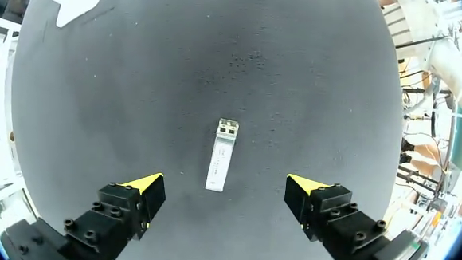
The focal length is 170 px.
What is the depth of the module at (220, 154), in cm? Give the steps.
Physical size ≈ 1.4 cm
Edges: (212, 152), (231, 157)
Size in the image = √((231 − 212)² + (157 − 152)²) = 20 px
Distance from the camera = focal length × physical size / size in the image = 170 × 1.4 / 20 = 11.9 cm
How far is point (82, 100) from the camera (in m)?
0.118
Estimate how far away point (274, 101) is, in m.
0.119
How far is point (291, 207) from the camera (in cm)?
8.8
